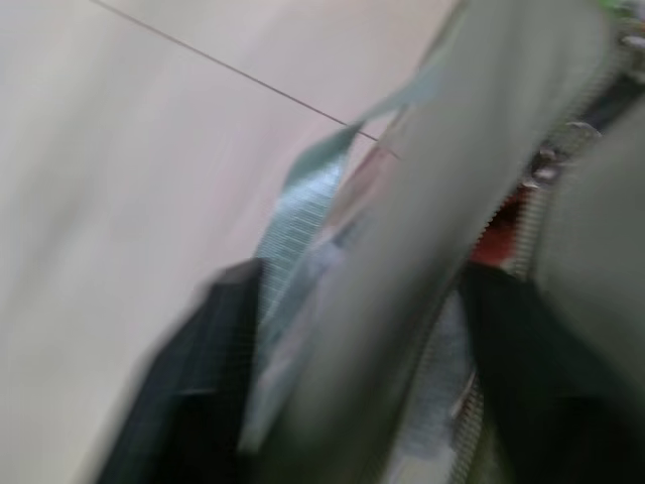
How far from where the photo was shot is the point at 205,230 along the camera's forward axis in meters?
0.252

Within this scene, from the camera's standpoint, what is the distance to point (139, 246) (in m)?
0.251

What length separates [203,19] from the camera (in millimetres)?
300

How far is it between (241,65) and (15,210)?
0.181 metres

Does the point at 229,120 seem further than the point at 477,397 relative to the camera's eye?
Yes

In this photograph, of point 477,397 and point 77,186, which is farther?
point 77,186

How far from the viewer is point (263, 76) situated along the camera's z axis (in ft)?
0.932

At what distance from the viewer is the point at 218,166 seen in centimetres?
26.4

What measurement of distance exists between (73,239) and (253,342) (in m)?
0.226

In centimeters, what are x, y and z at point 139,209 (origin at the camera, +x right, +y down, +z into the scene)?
(-11.6, -2.1, 25.7)

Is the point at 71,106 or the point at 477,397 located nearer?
the point at 477,397

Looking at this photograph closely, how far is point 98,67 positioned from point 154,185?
10.9 cm

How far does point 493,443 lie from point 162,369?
64 millimetres

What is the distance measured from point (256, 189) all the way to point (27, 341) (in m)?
0.166

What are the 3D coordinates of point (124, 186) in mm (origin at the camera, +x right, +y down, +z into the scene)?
(-128, -37, 262)

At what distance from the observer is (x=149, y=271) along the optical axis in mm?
246

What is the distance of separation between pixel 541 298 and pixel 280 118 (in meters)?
0.228

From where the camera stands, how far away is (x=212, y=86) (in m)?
0.282

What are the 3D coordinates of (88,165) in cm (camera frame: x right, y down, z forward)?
(-15.5, -5.1, 26.6)

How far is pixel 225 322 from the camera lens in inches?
2.89

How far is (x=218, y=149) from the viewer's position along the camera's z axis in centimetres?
26.7
